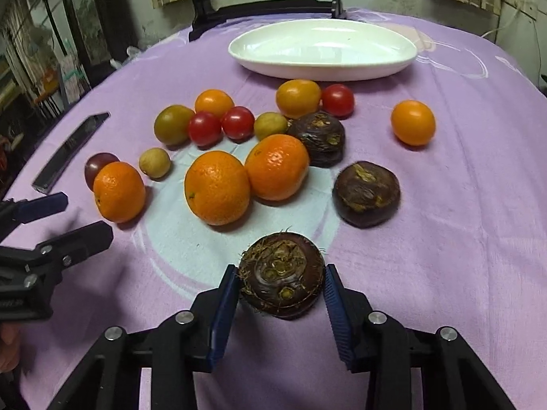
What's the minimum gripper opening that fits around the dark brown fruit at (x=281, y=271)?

roughly 4.0 cm

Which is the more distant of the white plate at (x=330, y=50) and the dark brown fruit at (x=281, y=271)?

the white plate

